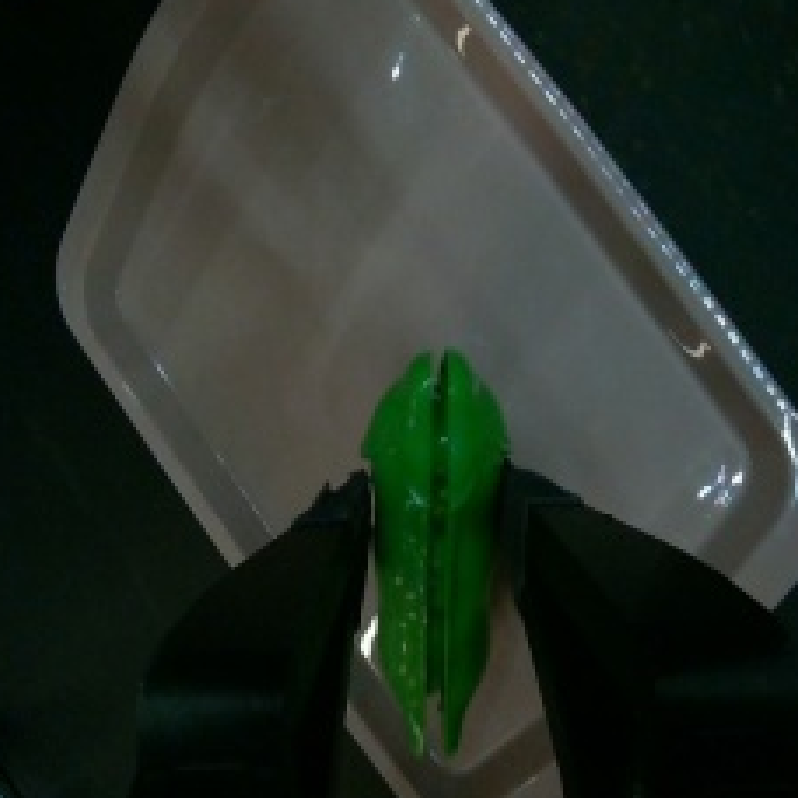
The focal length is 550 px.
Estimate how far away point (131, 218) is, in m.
0.196
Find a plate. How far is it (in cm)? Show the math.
Location: (292, 194)
Edge pixels: (190, 503), (628, 183)
Size in the image = √((628 - 190)² + (503 - 183)²) = 542 px
Real size ≈ 16.2 cm
Distance from the camera = focal length · real size / size in the image = 550 · 16.2 / 542 = 16.4 cm
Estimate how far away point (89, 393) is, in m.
0.222
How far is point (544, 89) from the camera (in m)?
0.148
